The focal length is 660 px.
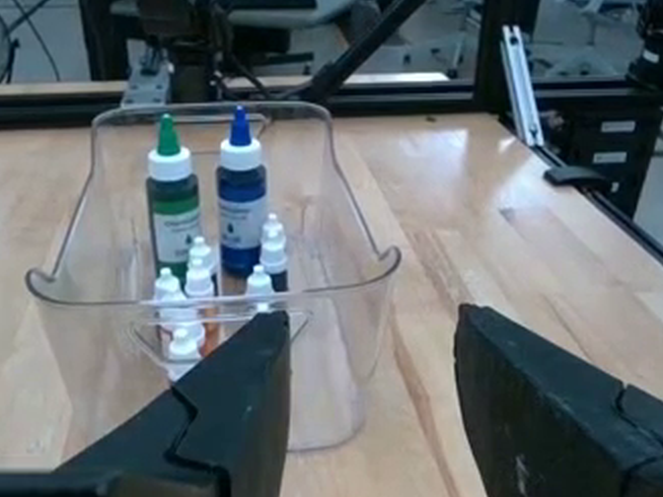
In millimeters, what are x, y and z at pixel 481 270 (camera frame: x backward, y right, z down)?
(-486, 109, 16)

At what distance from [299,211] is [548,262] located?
0.637 ft

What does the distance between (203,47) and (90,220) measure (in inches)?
15.32

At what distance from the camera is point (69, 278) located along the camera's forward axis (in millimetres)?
306

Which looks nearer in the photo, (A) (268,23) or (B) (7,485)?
(B) (7,485)

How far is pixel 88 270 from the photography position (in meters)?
0.349

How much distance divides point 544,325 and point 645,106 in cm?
49.9

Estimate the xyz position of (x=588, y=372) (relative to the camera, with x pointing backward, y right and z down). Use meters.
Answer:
(-0.080, 0.031, 0.015)

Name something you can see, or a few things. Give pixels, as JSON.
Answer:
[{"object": "bin", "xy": [222, 276]}]

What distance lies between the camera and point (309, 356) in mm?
301

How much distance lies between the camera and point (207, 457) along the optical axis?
6.1cm

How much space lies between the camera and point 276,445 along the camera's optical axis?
0.287 ft

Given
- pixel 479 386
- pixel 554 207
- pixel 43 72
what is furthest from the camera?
pixel 43 72

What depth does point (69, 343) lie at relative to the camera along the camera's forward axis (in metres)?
0.282

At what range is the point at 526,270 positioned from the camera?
19.20 inches

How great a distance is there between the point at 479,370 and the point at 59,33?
3577 mm

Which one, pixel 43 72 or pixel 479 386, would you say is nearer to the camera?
pixel 479 386

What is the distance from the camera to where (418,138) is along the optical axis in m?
0.707
